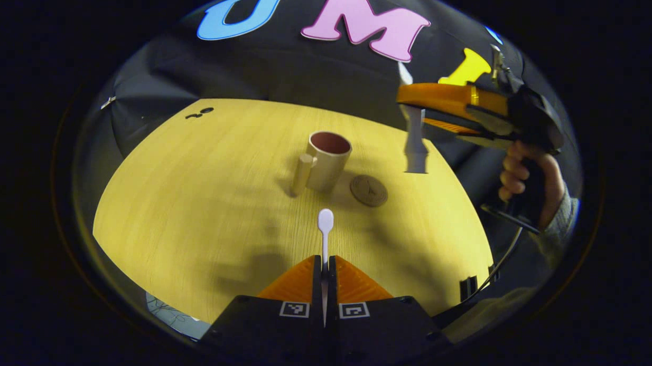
From the viewpoint of this photo, the wooden desktop at [190, 202] is 23.8 centimetres away.
The wooden desktop at [190, 202] and the spot at pixel [232, 189] sit about 9.1 centimetres from each other.
The spot at pixel [271, 109] appears at a camera distance of 53.5 centimetres.
